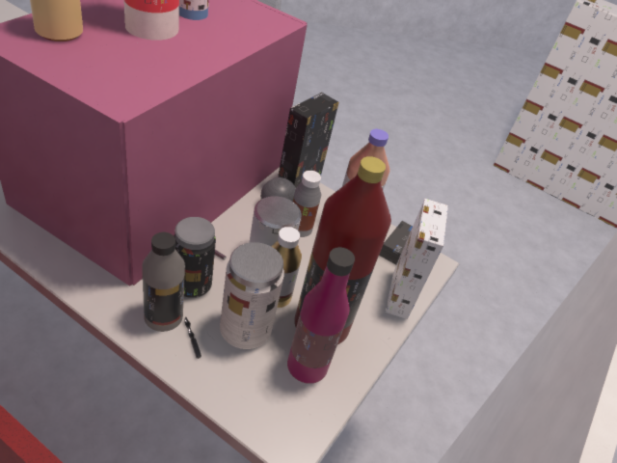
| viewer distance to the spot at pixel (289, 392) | 78.0 cm. |
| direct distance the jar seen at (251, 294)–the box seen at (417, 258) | 25.4 cm. |
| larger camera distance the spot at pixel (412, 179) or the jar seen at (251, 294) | The spot at pixel (412, 179). |
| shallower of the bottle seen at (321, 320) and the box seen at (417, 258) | The bottle. |
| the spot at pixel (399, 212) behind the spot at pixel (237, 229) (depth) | 113.0 cm. |
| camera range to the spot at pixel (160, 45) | 80.1 cm. |
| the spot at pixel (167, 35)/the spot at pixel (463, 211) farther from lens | The spot at pixel (463, 211). |
